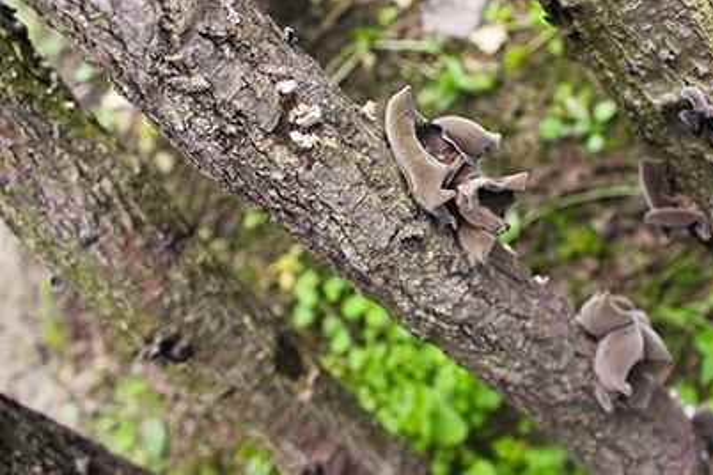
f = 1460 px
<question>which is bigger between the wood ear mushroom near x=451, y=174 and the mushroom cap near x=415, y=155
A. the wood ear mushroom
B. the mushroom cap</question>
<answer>A</answer>
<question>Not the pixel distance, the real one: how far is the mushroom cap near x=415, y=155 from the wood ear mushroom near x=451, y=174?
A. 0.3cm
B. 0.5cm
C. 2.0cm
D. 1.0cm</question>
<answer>C</answer>
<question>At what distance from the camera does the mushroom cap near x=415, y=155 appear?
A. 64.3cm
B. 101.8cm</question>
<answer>A</answer>
